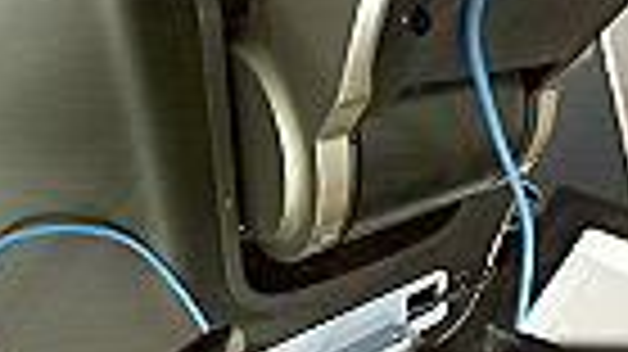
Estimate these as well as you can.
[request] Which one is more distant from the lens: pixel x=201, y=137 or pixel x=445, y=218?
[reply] pixel x=445, y=218
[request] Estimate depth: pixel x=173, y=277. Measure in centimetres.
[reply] approximately 22.4 cm
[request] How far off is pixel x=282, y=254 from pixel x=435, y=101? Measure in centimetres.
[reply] approximately 10.5 cm
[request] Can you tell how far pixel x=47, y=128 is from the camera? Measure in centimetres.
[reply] approximately 18.4 cm
